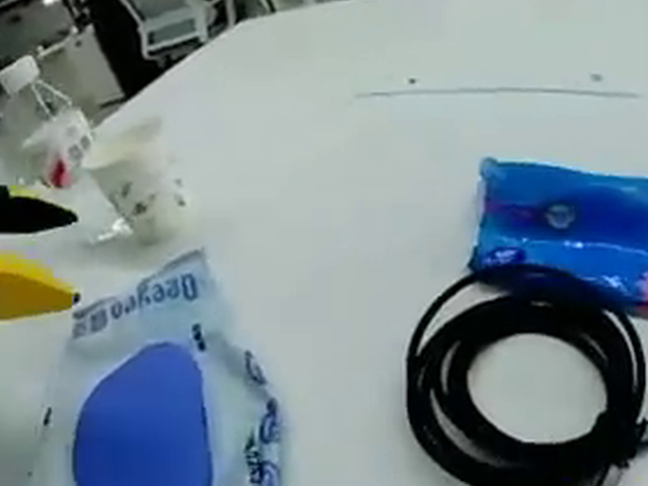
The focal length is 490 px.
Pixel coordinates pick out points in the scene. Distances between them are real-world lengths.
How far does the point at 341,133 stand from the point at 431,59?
198mm

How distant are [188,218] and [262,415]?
208 mm

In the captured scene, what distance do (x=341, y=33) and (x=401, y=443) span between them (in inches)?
27.06

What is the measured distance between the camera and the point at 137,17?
8.881ft

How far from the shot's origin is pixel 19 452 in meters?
0.22

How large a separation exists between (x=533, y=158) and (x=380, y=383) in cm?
21.1

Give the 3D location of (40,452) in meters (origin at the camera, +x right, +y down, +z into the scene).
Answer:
(-0.148, 0.107, 0.208)

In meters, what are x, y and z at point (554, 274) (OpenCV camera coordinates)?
(0.112, 0.011, 0.219)

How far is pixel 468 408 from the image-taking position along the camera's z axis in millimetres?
181

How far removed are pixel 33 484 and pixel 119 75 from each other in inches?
147.74

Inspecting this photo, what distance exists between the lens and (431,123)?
0.40m

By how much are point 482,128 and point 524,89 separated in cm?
9.4

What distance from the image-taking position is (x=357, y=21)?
2.547 ft

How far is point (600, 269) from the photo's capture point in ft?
0.71

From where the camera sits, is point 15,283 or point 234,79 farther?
point 234,79

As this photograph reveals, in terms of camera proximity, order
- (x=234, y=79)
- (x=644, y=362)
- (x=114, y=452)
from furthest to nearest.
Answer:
(x=234, y=79)
(x=114, y=452)
(x=644, y=362)

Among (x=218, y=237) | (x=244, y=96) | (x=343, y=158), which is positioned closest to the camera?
(x=218, y=237)

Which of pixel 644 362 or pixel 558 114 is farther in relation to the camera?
pixel 558 114

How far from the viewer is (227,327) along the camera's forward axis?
257 millimetres

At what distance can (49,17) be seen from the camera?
14.971ft

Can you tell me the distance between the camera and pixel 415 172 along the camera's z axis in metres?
0.34

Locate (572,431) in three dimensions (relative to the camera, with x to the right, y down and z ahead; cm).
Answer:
(10.3, 6.9, 16.8)

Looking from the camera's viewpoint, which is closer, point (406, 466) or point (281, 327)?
point (406, 466)
